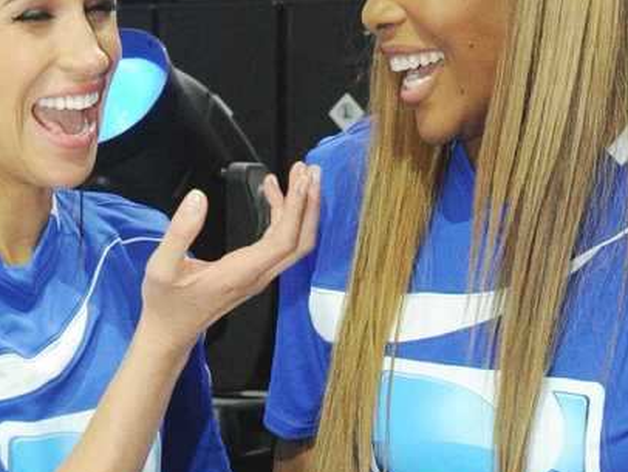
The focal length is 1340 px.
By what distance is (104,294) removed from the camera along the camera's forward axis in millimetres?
1429

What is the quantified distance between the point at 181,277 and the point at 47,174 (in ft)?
0.89

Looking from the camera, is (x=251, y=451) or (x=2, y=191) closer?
(x=2, y=191)

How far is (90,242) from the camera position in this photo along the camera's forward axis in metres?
1.47

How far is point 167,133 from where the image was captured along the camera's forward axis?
2.65 metres

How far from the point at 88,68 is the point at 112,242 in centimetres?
24

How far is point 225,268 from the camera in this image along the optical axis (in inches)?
44.9

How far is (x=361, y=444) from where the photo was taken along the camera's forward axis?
139 cm

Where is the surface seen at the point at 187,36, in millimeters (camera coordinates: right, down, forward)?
(-435, -688, 4583)

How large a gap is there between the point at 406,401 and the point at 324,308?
17cm

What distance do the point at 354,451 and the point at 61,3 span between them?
1.80 feet

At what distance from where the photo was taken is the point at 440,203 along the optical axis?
56.5 inches

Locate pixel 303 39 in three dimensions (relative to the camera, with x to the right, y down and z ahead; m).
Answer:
(-0.03, -0.66, 4.44)

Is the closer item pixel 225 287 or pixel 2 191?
pixel 225 287

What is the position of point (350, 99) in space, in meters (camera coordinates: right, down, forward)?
(0.12, -0.44, 4.34)

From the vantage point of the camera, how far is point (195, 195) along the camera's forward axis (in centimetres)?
113

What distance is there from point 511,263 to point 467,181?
0.13m

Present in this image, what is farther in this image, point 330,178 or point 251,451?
point 251,451

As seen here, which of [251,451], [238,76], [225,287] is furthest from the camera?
[238,76]

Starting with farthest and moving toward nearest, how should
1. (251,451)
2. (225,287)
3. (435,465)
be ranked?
(251,451), (435,465), (225,287)

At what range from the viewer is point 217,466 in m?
1.59

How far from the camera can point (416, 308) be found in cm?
139

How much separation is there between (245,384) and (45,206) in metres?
1.61
